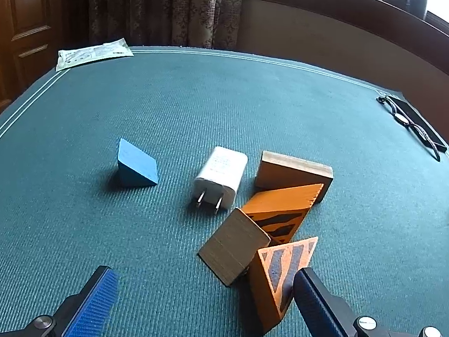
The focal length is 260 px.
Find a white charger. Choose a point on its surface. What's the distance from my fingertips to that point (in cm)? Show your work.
Where the fingertips would meet: pixel (202, 265), depth ≈ 13.1 cm
White charger: pixel (222, 177), depth ≈ 17.7 cm
Ahead = object depth − fingertip depth = 17.7 − 13.1 = 4.6 cm
Right of the fingertips ≈ 1.3 cm
Down from the fingertips ≈ -5.0 cm
Straight-line distance = √(ahead² + right² + down²) = √(4.6² + 1.3² + (-5.0)²) = 6.9 cm
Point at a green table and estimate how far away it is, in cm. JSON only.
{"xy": [161, 116], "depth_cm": 26.5}
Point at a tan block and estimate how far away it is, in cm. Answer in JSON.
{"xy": [234, 246], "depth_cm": 14.7}
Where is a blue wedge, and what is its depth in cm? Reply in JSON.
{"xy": [136, 167], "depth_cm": 18.6}
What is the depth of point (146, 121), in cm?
25.5
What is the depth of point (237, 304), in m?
0.139
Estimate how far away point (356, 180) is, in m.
0.223
